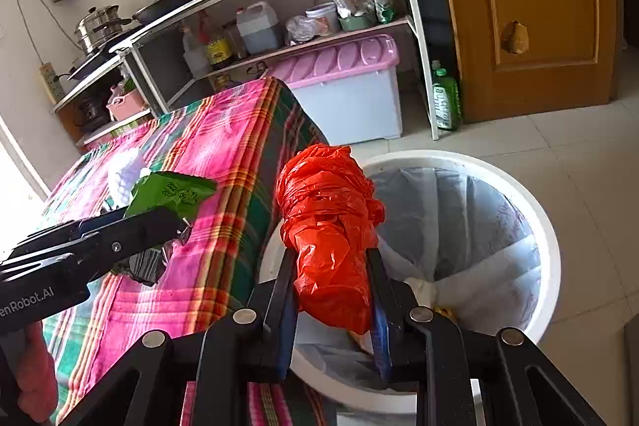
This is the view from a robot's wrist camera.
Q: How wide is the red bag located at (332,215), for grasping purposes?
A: Probably around 1.5 in.
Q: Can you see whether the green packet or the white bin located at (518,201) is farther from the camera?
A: That's the white bin.
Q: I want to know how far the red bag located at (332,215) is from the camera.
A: Somewhere near 4.9 in.
